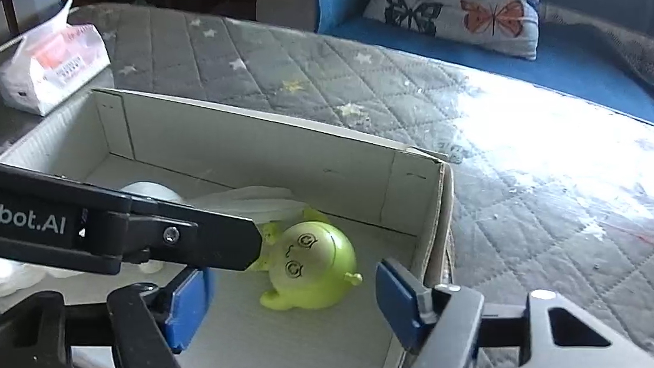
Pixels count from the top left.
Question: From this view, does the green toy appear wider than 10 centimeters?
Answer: No.

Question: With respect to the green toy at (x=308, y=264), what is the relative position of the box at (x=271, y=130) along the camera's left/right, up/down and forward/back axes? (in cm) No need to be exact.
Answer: left by 2; up by 7; forward by 6

